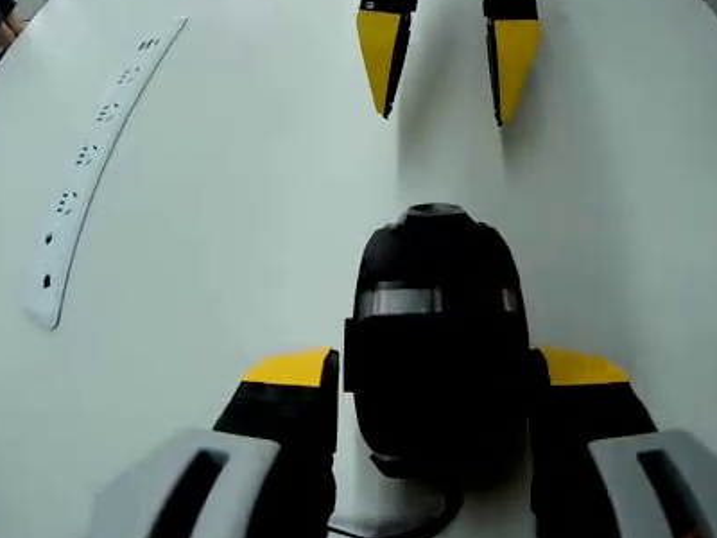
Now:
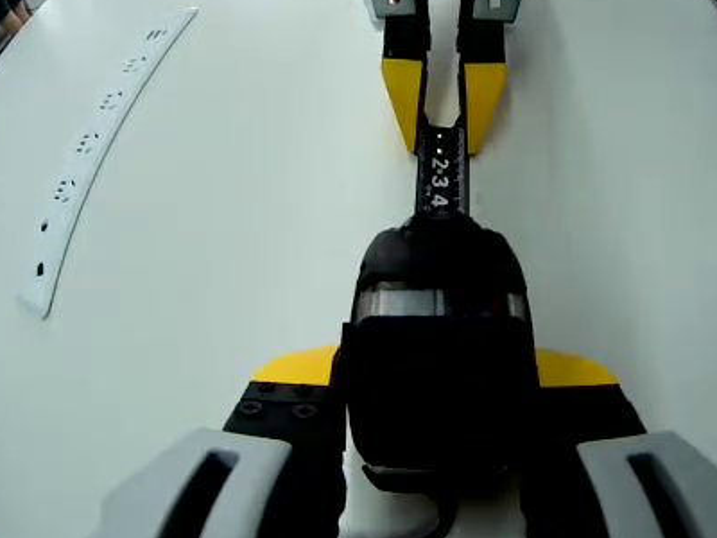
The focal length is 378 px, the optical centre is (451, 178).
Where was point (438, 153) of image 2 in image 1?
moved
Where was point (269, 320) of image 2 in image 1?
[278, 317]
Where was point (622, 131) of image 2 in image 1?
[611, 119]
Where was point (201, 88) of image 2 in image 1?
[197, 94]
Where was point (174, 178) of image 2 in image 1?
[176, 184]
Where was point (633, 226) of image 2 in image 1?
[624, 211]
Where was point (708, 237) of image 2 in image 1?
[699, 220]
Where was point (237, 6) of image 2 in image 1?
[228, 10]
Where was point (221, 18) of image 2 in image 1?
[213, 24]
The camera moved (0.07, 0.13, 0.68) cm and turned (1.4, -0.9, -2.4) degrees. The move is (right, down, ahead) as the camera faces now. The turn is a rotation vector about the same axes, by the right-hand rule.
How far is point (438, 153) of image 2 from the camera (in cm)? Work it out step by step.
Match in image 1: it moved, so can't triangulate
Depth: about 18.8 cm
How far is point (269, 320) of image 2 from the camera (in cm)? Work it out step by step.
Match in image 1: (278, 317)
Lens distortion: too large to triangulate
Depth: about 14.5 cm
